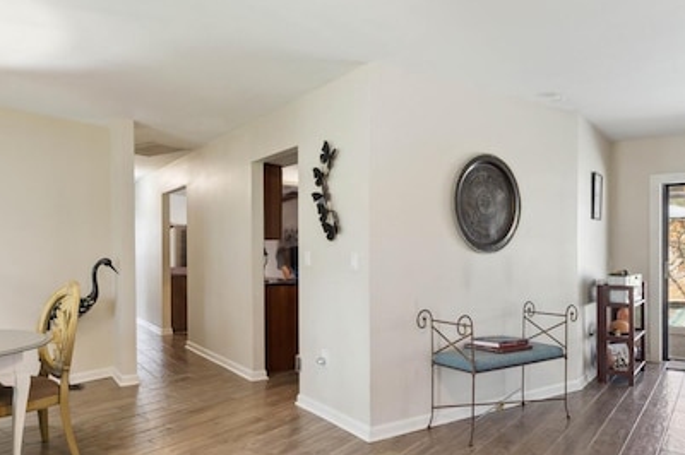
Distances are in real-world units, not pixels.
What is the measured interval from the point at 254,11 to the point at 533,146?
8.66 feet

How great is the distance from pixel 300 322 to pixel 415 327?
3.34 feet

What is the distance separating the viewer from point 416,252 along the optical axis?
133 inches

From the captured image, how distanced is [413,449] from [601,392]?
2.26 meters

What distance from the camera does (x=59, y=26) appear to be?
269cm

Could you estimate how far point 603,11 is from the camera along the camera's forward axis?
8.75 feet

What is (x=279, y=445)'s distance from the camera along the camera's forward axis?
2.94m

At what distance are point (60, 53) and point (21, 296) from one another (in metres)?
2.25

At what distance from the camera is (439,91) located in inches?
142

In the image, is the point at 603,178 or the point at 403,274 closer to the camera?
the point at 403,274

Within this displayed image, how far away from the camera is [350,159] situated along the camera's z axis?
3.38 meters

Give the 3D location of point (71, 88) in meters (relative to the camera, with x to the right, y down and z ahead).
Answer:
(-2.02, -1.02, 3.65)

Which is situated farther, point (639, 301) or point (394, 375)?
point (639, 301)

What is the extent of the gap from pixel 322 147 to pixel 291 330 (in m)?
2.12

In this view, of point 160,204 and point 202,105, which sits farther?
point 160,204

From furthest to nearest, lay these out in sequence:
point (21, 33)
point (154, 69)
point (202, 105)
1. point (202, 105)
2. point (154, 69)
3. point (21, 33)

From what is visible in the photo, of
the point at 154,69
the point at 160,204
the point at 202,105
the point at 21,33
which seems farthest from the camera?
the point at 160,204

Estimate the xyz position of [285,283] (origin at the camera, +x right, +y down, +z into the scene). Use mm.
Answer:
(-592, 588, 4914)

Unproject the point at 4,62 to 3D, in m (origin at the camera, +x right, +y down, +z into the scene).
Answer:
(-2.18, -1.05, 3.17)

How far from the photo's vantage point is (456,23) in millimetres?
2767

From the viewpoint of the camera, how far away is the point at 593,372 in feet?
15.5

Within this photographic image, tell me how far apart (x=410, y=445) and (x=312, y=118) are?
245 centimetres

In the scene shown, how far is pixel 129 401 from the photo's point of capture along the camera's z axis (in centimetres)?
383
